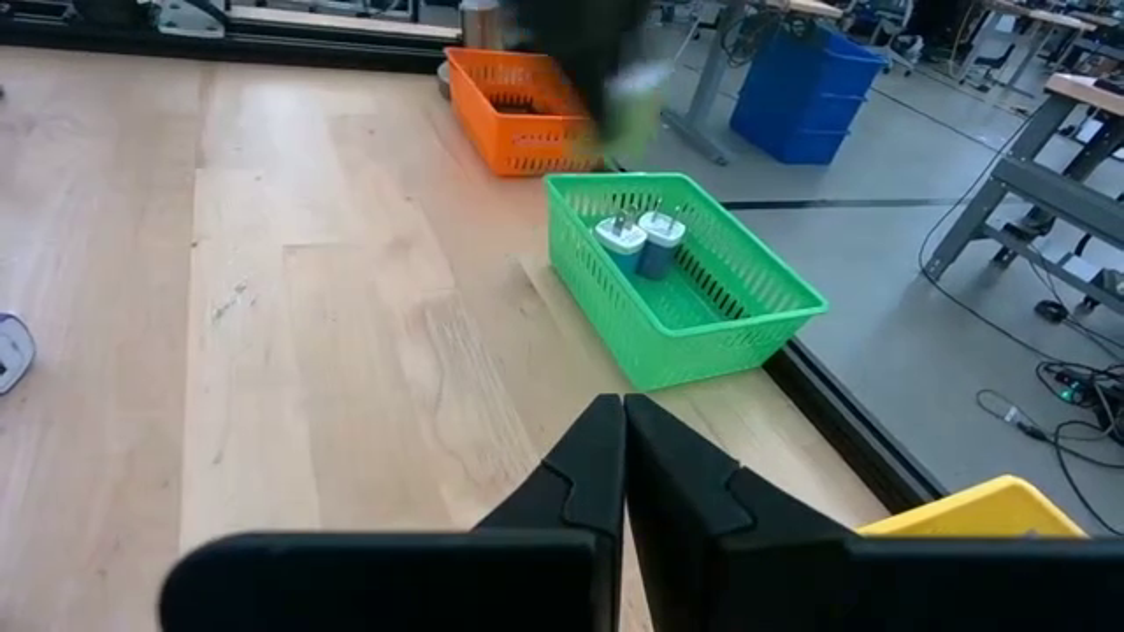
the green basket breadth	16 cm.
